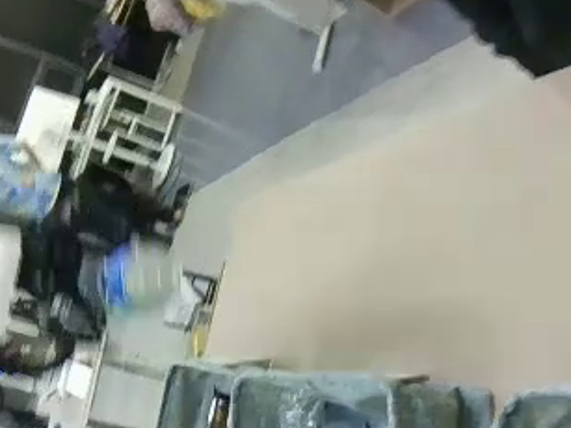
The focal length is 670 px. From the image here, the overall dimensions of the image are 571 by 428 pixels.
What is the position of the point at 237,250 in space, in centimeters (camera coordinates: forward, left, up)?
(117.9, 8.5, -6.3)

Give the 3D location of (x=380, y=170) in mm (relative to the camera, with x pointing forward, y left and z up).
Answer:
(837, -118, 56)

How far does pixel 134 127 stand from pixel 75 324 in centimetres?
505.5

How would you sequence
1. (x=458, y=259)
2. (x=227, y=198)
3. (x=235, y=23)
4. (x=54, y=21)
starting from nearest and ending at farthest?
(x=458, y=259)
(x=227, y=198)
(x=235, y=23)
(x=54, y=21)

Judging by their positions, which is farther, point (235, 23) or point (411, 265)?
point (235, 23)

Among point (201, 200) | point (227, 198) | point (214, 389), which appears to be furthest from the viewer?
point (201, 200)

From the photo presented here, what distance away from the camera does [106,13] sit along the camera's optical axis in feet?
19.59

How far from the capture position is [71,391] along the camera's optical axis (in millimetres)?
2295

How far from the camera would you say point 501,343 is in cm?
56.3

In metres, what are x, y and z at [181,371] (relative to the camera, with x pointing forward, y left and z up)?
(1.030, 0.166, -0.245)

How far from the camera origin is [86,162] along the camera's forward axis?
5.14 metres

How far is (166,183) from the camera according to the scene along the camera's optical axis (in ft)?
17.54

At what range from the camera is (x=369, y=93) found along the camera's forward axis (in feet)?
9.30

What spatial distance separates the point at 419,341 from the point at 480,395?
4.68 inches

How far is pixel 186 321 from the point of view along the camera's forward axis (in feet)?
10.14

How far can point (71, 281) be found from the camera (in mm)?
584

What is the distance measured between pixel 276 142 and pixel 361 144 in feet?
2.95

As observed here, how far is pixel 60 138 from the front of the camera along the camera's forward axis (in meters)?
5.21

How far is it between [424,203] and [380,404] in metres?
0.24

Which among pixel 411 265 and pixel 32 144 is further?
pixel 32 144

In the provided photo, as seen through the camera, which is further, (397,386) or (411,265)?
(411,265)

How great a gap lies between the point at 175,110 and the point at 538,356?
17.611ft

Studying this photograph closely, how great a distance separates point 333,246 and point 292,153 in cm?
245.8
